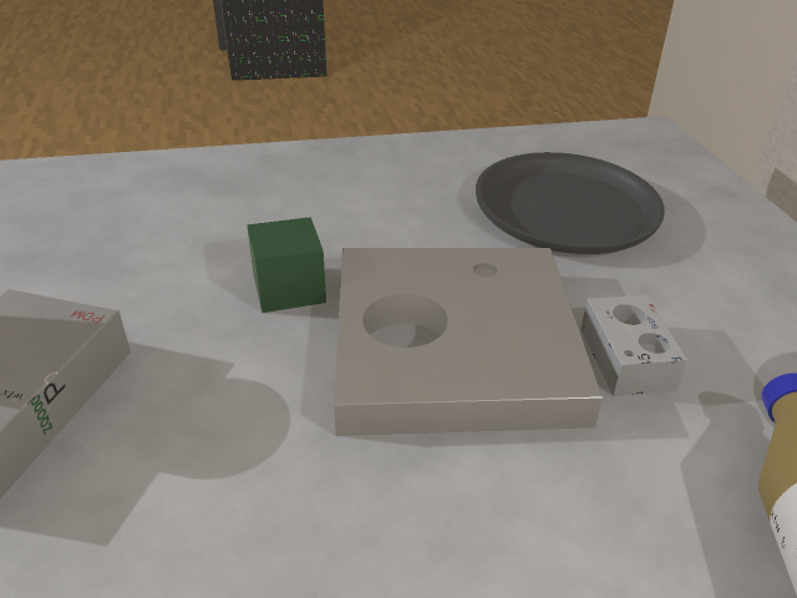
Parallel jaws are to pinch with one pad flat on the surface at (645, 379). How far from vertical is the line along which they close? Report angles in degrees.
90
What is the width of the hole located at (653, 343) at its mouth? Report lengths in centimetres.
2.0
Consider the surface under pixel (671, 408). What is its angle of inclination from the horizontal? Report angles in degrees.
0
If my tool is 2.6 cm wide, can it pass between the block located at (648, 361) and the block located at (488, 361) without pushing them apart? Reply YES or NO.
NO
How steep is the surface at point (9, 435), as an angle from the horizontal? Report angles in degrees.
90
